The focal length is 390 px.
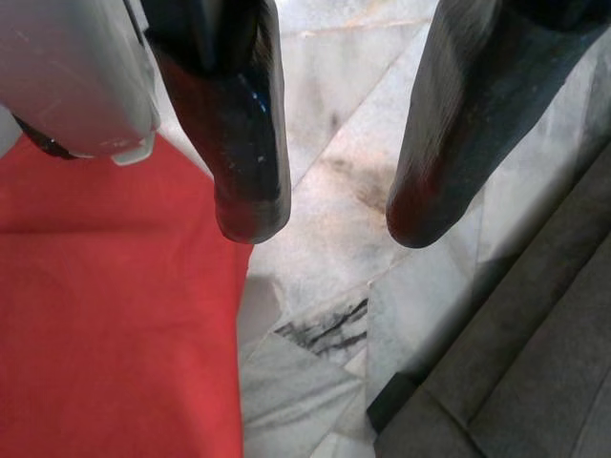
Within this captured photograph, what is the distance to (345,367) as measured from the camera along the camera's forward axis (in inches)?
30.69

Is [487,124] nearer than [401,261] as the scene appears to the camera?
Yes

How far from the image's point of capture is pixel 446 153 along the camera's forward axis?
0.065 meters

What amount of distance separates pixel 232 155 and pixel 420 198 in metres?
0.041

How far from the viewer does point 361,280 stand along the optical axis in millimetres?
747

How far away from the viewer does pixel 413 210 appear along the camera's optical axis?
0.087 metres

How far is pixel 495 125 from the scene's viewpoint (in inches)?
2.39

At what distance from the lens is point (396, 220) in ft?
0.332

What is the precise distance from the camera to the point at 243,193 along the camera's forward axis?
0.073 m

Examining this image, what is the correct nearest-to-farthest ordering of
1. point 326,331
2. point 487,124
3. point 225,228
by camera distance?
point 487,124, point 225,228, point 326,331

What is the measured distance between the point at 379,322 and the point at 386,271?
10.8 cm

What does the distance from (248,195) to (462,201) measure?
1.68 inches

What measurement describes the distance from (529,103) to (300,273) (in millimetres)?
639

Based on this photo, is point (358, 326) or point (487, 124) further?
point (358, 326)

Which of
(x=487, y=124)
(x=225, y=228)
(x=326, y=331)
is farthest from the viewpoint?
(x=326, y=331)

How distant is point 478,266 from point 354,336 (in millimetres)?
322

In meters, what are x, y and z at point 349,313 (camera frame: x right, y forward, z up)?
(0.080, 0.756, -0.166)

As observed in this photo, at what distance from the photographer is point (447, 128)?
63mm

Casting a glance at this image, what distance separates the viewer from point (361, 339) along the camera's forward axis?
0.780m

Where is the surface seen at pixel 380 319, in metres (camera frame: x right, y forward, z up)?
(0.146, 0.788, -0.185)

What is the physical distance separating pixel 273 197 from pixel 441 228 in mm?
41

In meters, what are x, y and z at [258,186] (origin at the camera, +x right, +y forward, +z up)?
(-0.009, 0.071, 0.008)

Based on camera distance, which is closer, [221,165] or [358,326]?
[221,165]
